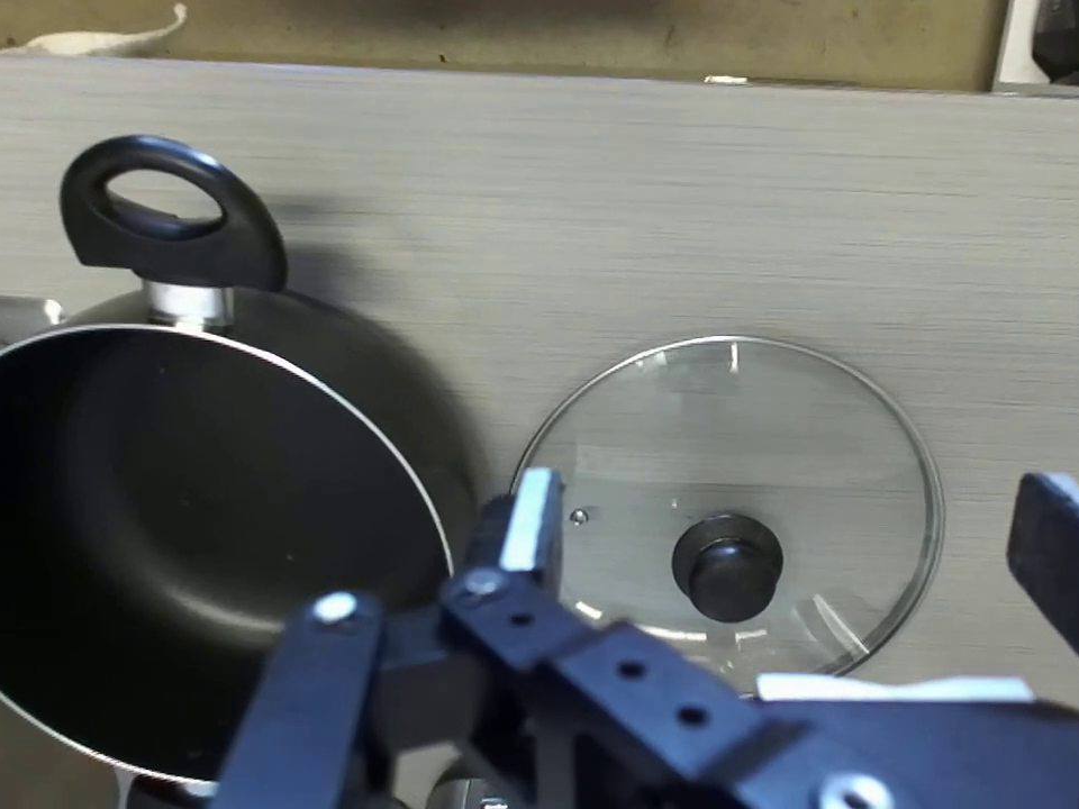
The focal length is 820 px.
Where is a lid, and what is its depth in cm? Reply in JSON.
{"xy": [734, 451], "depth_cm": 45.9}
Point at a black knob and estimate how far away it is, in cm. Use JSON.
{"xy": [730, 548], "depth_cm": 42.2}
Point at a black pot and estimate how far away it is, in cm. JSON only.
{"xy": [190, 464], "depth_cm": 46.5}
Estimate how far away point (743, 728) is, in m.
0.082
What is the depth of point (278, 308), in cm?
37.5
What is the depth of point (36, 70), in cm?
38.3
